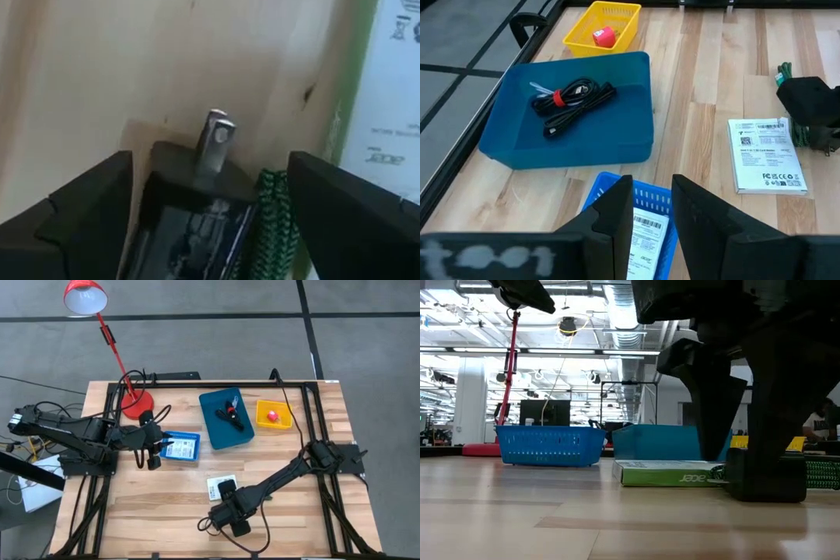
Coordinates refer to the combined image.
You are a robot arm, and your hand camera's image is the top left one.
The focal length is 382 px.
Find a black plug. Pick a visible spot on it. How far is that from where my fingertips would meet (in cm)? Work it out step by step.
Where the fingertips would meet: pixel (213, 164), depth ≈ 10.9 cm
Black plug: pixel (189, 220), depth ≈ 10.1 cm
Ahead = object depth - fingertip depth = 10.1 - 10.9 = -0.8 cm
Right of the fingertips ≈ -0.7 cm
Down from the fingertips ≈ 1.4 cm
Distance = √(ahead² + right² + down²) = √((-0.8)² + (-0.7)² + 1.4²) = 1.8 cm
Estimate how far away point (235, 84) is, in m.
0.127
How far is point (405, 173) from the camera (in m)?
0.121
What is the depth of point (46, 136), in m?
0.126
